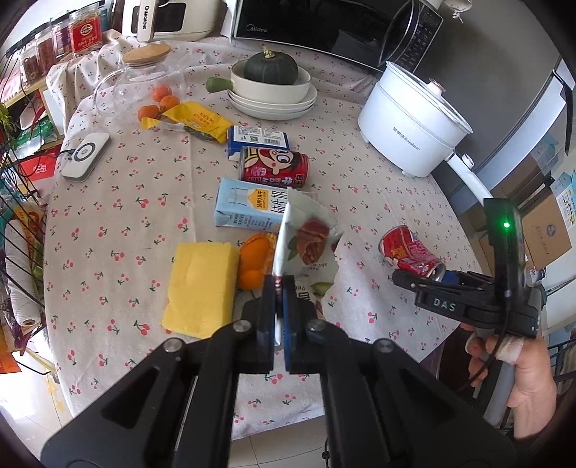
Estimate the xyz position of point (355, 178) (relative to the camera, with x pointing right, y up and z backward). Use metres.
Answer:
(0.128, 0.080, -0.346)

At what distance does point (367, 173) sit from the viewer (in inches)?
14.34

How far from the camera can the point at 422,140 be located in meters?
0.325

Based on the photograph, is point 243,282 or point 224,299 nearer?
point 224,299

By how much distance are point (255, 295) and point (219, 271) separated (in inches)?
2.37

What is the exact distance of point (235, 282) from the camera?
18.8 centimetres

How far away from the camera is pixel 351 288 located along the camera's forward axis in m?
0.247

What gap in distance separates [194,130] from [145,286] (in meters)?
0.234

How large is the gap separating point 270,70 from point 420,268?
0.368m

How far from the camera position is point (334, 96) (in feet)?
1.612

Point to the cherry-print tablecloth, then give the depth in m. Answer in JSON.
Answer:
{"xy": [108, 216], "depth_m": 0.215}

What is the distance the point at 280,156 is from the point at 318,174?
0.272 feet

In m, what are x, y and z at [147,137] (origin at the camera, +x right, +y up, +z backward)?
(-0.210, 0.142, -0.288)

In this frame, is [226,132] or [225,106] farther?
[225,106]

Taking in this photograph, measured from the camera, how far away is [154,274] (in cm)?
20.4

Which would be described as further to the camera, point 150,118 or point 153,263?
point 150,118

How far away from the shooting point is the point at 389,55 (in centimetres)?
35.4

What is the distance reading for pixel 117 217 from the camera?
219 millimetres
